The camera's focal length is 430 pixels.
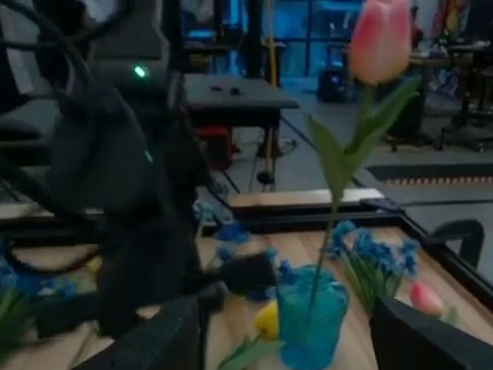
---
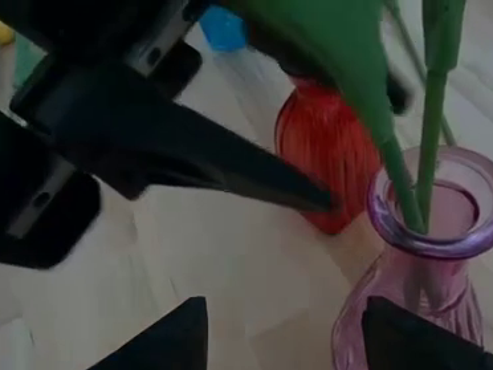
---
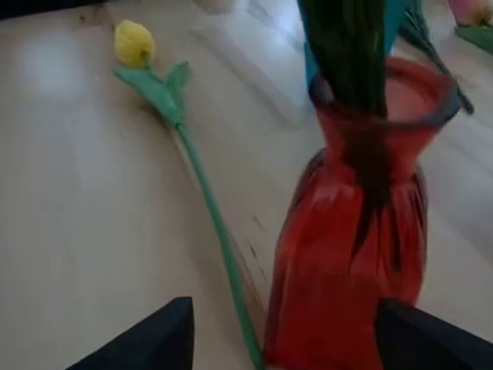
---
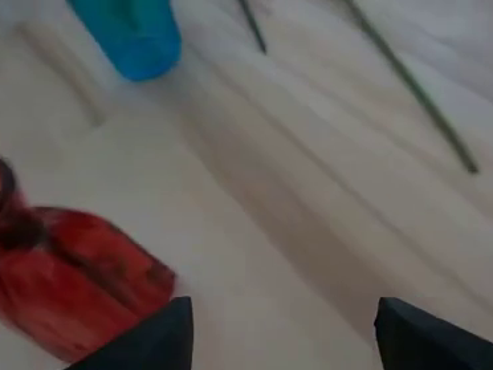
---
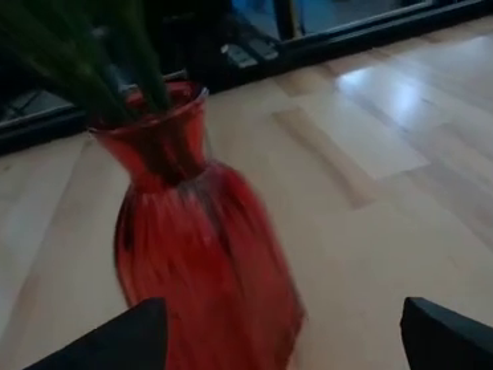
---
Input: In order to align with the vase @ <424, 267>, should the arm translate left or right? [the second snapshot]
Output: I'd say right.
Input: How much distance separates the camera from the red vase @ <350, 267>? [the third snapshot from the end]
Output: About 12.8 cm.
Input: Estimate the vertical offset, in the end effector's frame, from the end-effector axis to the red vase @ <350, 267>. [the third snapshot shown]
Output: Move 0.3 cm up.
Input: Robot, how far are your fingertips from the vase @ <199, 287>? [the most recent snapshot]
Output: My estimate: 4.0 cm.
